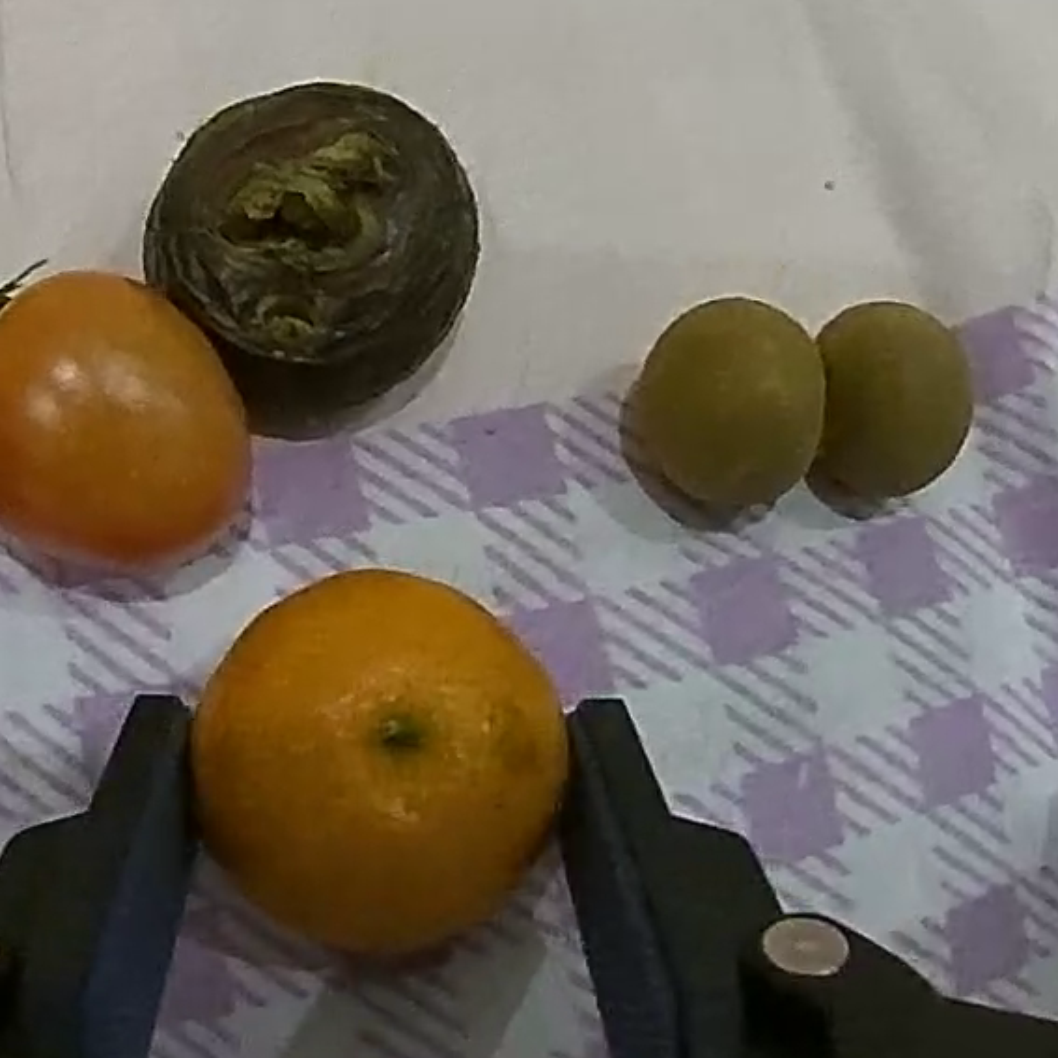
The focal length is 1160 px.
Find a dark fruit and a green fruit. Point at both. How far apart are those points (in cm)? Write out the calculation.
Dark fruit: at (310, 224), depth ~ 12.9 cm
Green fruit: at (724, 409), depth ~ 13.2 cm
Gap across the image ~ 5.3 cm
Depth gap = 13.2 - 12.9 = 0.3 cm
Total distance = sqrt(gap across the image**2 + depth gap**2) = sqrt(5.3**2 + 0.3**2) = 5.3 cm
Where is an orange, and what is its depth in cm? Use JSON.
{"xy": [372, 737], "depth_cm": 10.4}
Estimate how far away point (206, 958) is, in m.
0.120
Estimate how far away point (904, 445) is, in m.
0.136
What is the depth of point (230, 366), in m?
0.133
